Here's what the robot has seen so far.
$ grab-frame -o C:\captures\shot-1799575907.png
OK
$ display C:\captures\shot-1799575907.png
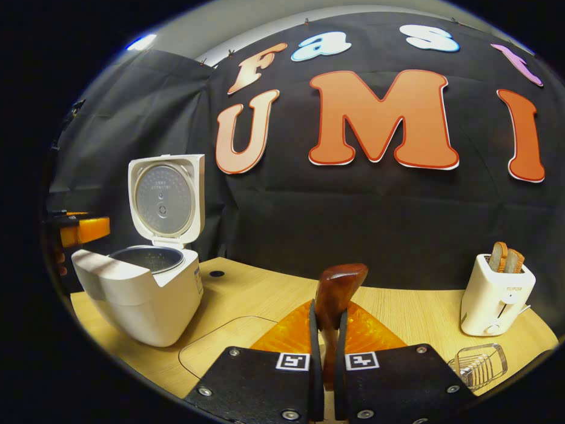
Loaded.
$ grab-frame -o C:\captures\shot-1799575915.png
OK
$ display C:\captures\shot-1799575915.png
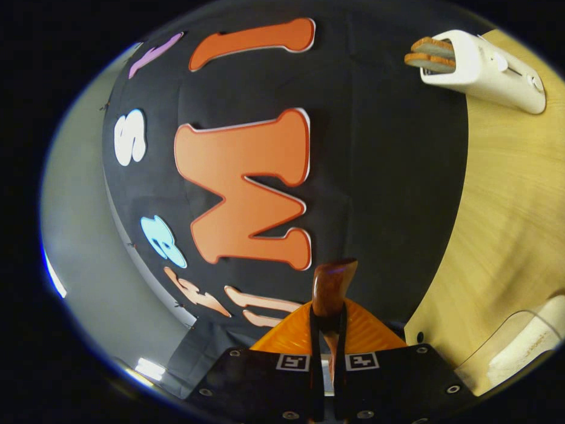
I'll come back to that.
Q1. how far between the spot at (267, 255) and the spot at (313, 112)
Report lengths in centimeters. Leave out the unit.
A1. 35.7

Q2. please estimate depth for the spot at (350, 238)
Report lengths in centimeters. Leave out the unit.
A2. 38.7

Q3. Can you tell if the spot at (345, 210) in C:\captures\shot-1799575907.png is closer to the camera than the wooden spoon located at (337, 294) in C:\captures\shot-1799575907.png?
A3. No

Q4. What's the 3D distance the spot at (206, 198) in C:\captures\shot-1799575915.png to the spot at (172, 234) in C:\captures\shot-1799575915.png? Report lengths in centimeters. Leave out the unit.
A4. 26.2

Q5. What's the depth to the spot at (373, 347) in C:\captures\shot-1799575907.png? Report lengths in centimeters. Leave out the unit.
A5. 6.6

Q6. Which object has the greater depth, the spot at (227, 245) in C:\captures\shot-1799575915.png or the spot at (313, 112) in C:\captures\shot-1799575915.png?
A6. spot at (227, 245) in C:\captures\shot-1799575915.png

